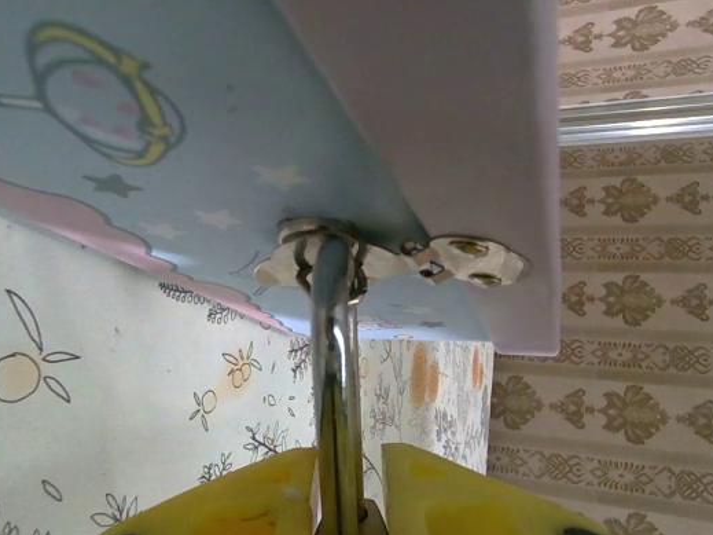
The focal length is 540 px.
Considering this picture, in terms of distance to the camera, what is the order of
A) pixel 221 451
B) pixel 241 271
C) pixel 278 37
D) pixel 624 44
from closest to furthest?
1. pixel 278 37
2. pixel 241 271
3. pixel 221 451
4. pixel 624 44

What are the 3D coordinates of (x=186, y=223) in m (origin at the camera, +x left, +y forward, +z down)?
(0.027, 0.085, -0.007)

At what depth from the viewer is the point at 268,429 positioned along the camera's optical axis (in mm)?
156

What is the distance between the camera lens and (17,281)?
0.08 meters

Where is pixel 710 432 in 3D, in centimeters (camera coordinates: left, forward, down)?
(-39.4, 59.8, 18.3)

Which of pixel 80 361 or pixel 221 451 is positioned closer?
pixel 80 361

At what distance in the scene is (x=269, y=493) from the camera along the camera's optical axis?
7.3 centimetres

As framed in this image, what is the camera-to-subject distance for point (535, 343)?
13.0cm

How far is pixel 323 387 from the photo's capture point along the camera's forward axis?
0.253ft

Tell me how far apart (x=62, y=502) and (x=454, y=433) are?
36.9 centimetres

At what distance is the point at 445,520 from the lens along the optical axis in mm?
71

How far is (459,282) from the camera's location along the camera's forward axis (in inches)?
3.77

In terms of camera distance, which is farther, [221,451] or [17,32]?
[221,451]

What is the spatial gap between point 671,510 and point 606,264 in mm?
295

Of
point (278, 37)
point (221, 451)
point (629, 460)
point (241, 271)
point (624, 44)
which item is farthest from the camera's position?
point (624, 44)

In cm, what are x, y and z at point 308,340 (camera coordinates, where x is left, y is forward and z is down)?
(1.6, 17.8, 2.4)

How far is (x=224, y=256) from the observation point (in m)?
0.10

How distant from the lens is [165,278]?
11.2cm

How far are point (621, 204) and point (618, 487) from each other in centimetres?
36.0

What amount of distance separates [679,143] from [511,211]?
31.52 inches

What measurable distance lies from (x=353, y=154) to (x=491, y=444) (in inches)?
26.35

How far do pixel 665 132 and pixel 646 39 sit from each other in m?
0.15
